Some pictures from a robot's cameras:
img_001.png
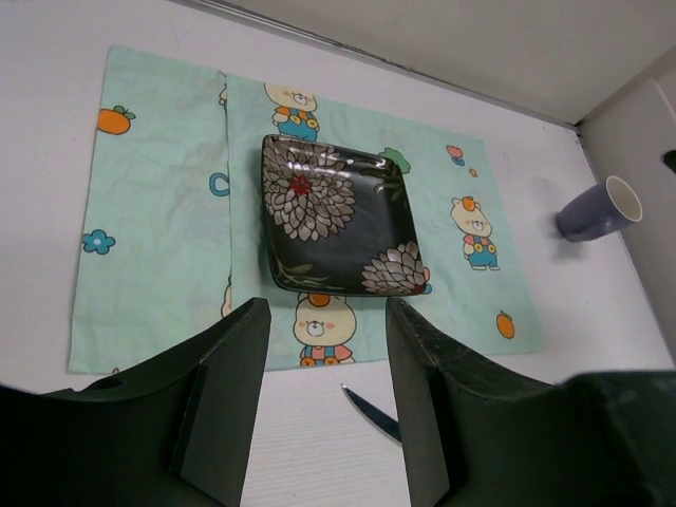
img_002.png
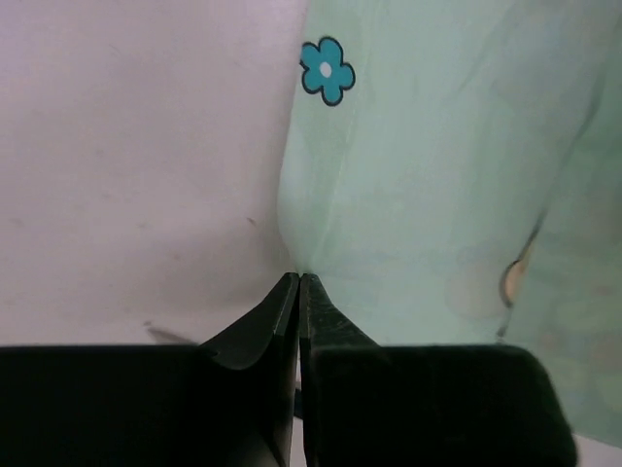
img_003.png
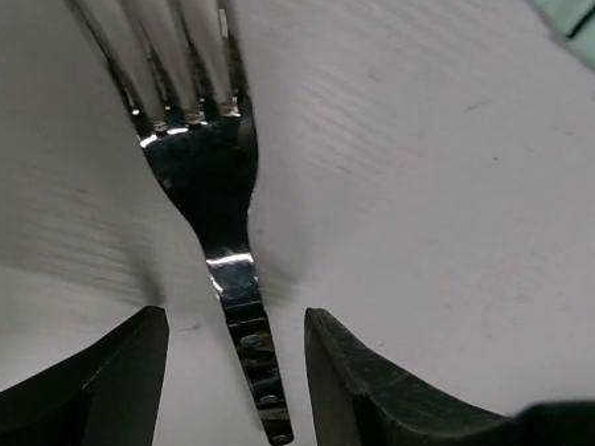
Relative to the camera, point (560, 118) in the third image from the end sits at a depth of 905mm.
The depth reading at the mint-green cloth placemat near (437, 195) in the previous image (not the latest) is 167mm.
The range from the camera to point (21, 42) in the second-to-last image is 149mm.
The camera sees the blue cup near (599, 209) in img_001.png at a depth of 628mm.
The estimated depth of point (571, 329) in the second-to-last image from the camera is 178mm.
